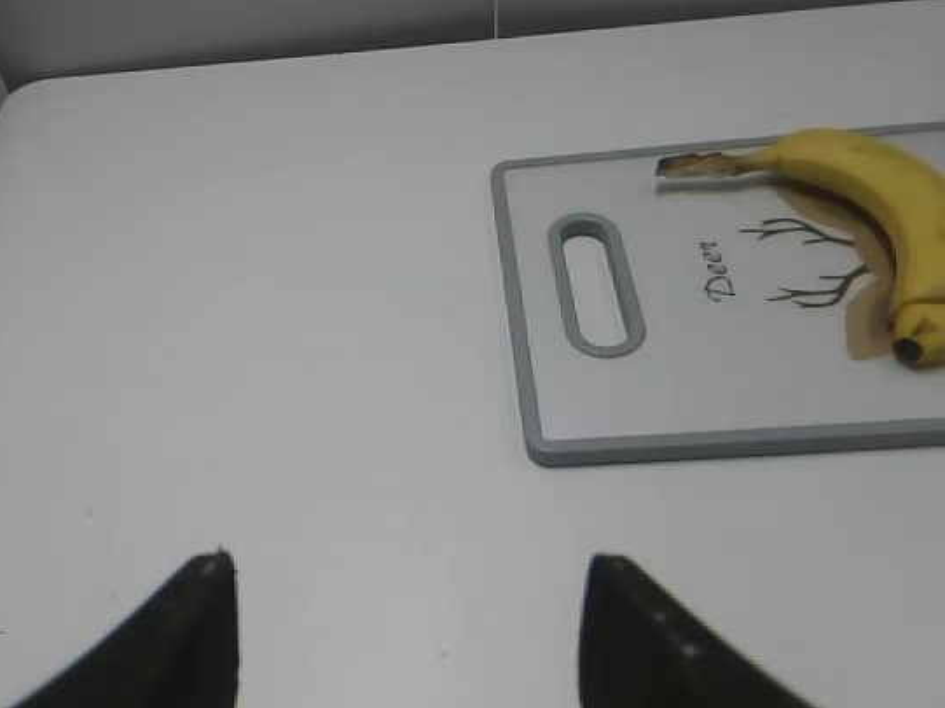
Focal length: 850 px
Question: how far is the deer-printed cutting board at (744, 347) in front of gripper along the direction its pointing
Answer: The deer-printed cutting board at (744, 347): 30.7 centimeters.

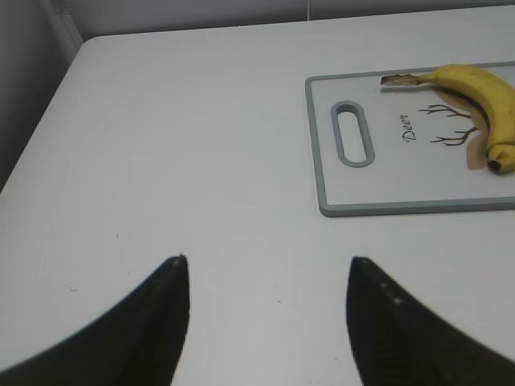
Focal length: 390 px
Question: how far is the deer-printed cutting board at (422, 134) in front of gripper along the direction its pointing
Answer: The deer-printed cutting board at (422, 134): 34.5 centimeters.

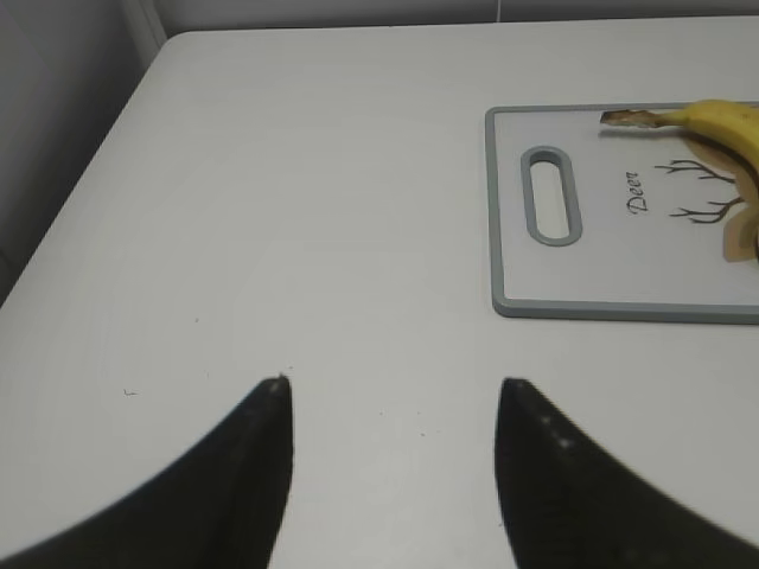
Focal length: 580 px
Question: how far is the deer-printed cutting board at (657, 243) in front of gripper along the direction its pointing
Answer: The deer-printed cutting board at (657, 243): 29.9 centimeters.

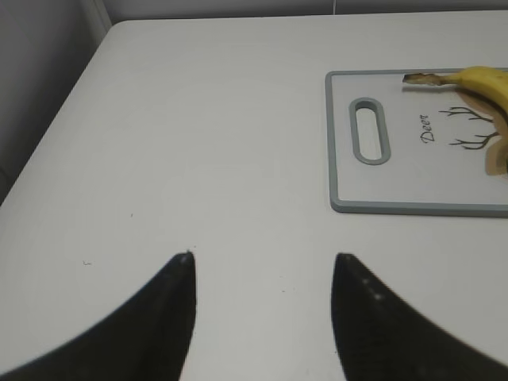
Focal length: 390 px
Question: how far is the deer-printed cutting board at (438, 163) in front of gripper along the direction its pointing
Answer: The deer-printed cutting board at (438, 163): 29.9 centimeters.

